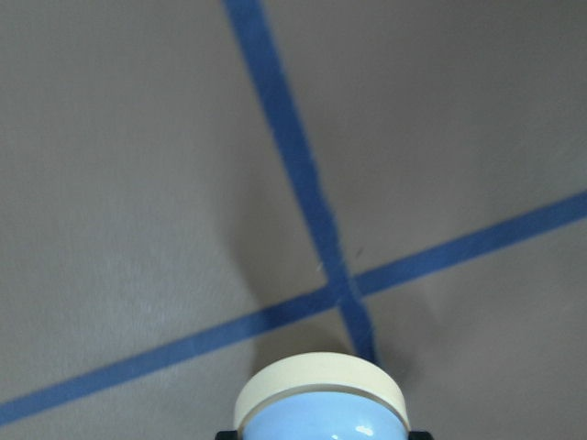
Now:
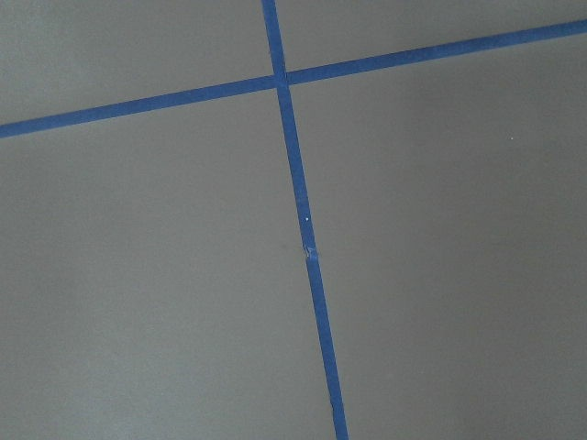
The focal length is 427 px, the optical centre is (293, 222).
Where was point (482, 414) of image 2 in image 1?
out of view
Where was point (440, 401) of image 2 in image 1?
out of view
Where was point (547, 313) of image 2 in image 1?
out of view
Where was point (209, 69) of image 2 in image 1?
out of view
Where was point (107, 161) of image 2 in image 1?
out of view
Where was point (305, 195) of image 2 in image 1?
out of view
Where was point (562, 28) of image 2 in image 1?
out of view
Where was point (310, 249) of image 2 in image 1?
out of view
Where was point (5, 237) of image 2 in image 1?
out of view
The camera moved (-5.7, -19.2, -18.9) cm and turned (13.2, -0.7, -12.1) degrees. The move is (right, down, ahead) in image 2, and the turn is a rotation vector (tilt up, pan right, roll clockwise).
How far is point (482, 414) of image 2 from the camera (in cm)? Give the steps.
Match in image 1: out of view, so can't triangulate
Depth by eye ≈ 34.8 cm
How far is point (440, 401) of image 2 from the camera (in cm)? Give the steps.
Match in image 1: out of view, so can't triangulate
Depth by eye ≈ 34.8 cm
